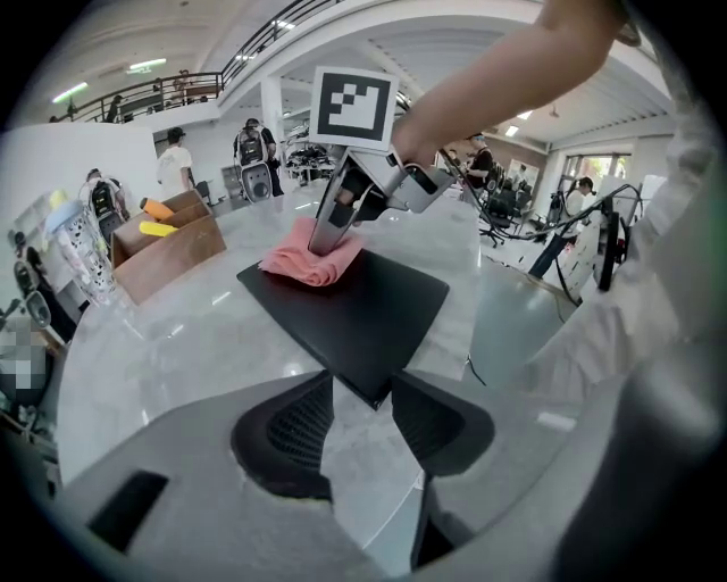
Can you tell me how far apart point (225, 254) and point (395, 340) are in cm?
32.0

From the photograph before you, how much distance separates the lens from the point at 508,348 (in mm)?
1125

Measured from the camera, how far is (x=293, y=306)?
0.159 meters

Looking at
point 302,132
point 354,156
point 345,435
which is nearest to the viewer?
point 345,435

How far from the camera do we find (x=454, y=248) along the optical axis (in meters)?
0.289

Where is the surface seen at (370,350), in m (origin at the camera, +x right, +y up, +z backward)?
(0.006, -0.050, -0.128)

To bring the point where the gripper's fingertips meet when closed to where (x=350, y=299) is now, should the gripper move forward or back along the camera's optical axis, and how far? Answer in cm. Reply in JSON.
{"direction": "forward", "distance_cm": 5.9}

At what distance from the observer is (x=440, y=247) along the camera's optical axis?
29.0 cm

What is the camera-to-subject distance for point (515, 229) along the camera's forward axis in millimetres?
3001

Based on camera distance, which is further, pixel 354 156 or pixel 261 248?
pixel 261 248

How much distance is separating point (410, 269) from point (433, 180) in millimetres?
107

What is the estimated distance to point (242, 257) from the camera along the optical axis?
250mm

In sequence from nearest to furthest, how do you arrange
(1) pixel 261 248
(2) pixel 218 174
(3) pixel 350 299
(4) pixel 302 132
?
(3) pixel 350 299 → (1) pixel 261 248 → (4) pixel 302 132 → (2) pixel 218 174

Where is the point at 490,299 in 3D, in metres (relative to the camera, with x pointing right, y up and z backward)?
(1.330, -0.137, -1.558)

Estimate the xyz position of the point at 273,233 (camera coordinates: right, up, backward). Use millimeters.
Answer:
(-182, 107, -317)

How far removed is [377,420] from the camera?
3.98 inches

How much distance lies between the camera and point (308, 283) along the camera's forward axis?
0.178 meters

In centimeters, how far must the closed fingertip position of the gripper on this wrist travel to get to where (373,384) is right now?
1.5

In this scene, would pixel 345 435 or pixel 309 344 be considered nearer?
pixel 345 435

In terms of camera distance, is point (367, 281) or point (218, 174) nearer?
point (367, 281)

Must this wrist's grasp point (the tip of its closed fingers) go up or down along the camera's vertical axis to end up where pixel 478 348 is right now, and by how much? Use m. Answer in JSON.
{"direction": "down", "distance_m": 0.430}

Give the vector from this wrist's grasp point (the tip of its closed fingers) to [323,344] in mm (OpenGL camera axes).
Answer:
(-40, 7, -20)

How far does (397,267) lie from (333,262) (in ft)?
0.260

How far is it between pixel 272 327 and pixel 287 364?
0.045m

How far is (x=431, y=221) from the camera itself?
394 millimetres

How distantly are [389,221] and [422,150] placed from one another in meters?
0.245

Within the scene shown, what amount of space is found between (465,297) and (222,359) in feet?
0.886
